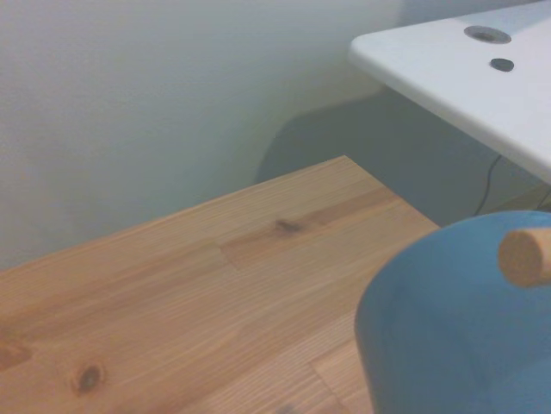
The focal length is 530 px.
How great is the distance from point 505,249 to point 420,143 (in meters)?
1.130

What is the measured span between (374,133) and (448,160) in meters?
0.340

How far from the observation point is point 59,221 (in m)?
0.749

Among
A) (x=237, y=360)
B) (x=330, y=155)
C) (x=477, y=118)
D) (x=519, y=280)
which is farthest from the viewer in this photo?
(x=330, y=155)

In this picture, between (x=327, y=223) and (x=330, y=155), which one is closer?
(x=327, y=223)

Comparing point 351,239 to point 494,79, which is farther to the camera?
point 494,79

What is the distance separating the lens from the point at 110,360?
0.336m

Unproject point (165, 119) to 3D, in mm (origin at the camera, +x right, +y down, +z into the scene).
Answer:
(-152, -127, 746)

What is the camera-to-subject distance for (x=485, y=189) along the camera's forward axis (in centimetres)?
152.6

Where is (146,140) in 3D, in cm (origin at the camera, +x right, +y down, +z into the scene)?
(-17.9, -9.8, 74.9)

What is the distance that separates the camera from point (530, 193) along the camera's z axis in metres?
1.744

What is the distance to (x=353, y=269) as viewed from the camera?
415 mm

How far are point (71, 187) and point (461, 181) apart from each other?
1.036 metres

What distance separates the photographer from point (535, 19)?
900 mm

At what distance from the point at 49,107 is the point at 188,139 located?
20.7 centimetres

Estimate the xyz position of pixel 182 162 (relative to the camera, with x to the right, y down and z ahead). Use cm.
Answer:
(-14.1, -7.2, 81.2)

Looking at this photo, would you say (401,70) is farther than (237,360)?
Yes

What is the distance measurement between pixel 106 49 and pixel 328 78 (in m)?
0.386

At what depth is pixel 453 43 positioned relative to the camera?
30.63 inches

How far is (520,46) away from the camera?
0.796 meters

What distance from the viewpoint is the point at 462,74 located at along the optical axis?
70.0 centimetres

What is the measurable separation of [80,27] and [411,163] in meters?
0.815

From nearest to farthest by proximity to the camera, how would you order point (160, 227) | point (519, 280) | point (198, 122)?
1. point (519, 280)
2. point (160, 227)
3. point (198, 122)
